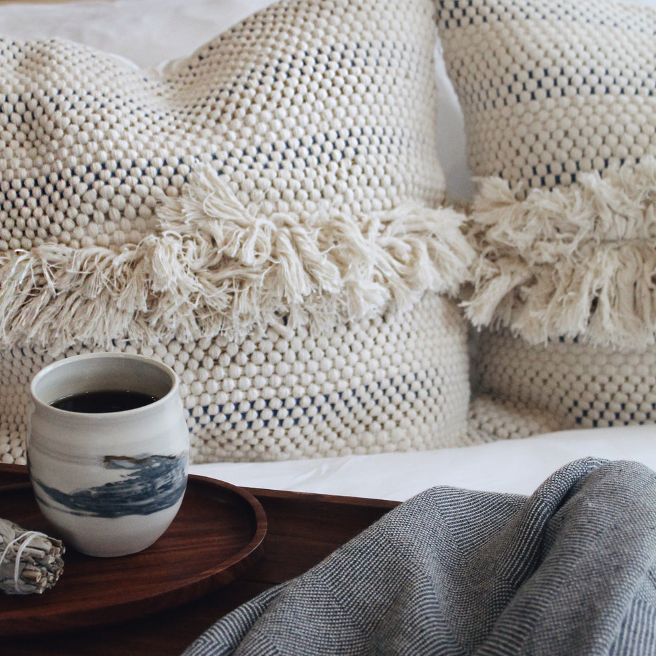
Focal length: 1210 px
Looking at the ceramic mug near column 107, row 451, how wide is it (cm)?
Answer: About 9.3 cm
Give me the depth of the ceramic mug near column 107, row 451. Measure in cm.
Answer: About 68.6 cm
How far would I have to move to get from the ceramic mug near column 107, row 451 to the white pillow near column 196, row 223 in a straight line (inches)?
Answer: About 10.5 in
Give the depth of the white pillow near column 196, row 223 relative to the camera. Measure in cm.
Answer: About 91.3 cm
